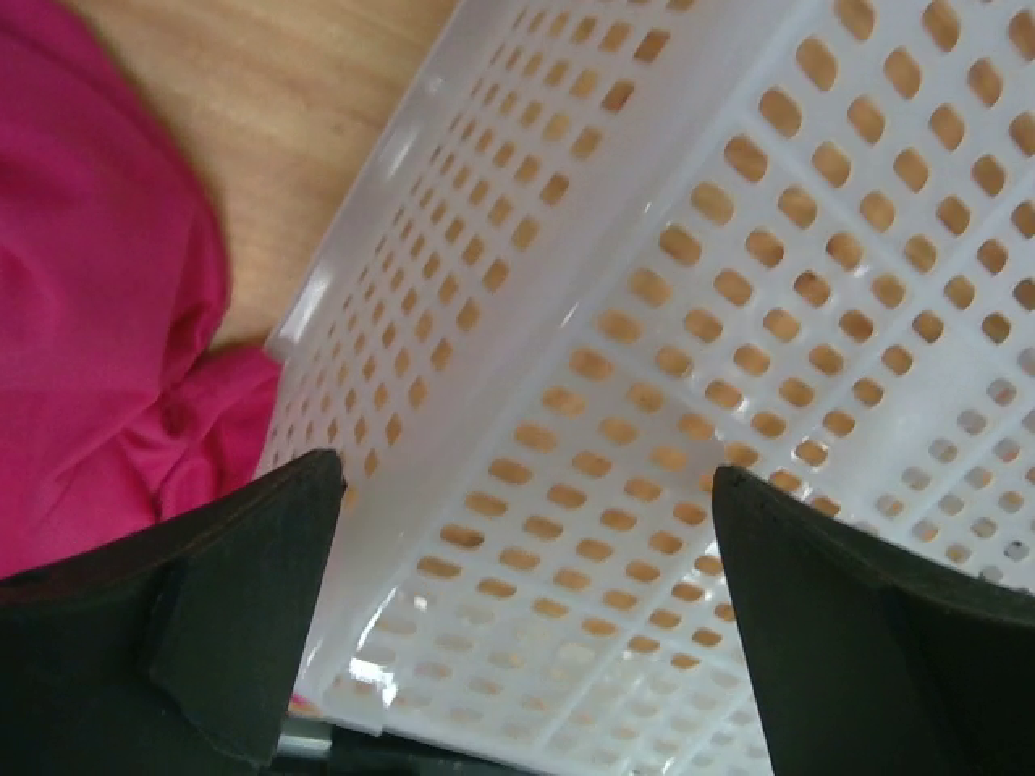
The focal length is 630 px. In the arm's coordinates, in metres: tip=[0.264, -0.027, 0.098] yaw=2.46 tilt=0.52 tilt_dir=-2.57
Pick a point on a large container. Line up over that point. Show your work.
Large container: pixel (649, 241)
Going straight down, the gripper lands at: (524, 472)
Gap right in the image ≈ 0.020 m
Gap up in the image ≈ 0.056 m
Image right, in the arm's axes = (cos(yaw), sin(yaw)) = (cos(2.46), sin(2.46)) = (-0.777, 0.630)
Image up, in the arm's axes = (-sin(yaw), cos(yaw)) = (-0.630, -0.777)
Move = gap right × image right + gap up × image up = 0.020 × (-0.777, 0.630) + 0.056 × (-0.630, -0.777) = (-0.051, -0.031) m
Goal = tip + move = (0.264, -0.027) + (-0.051, -0.031) = (0.213, -0.058) m
Length of the move = √((-0.051)² + (-0.031)²) = 0.060 m
Lined up already (within 0.02 m)? 0.060 ≥ 0.02, so no
